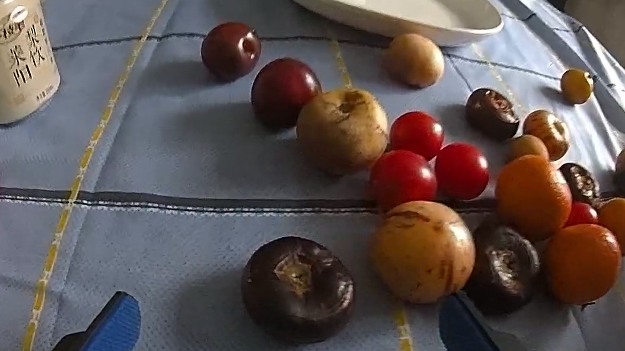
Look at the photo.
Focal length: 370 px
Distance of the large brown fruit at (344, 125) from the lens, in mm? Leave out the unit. 167
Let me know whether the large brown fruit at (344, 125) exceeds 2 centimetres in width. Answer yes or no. yes
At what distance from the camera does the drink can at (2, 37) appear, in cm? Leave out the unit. 15.0
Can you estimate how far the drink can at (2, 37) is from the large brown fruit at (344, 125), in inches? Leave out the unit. 8.1
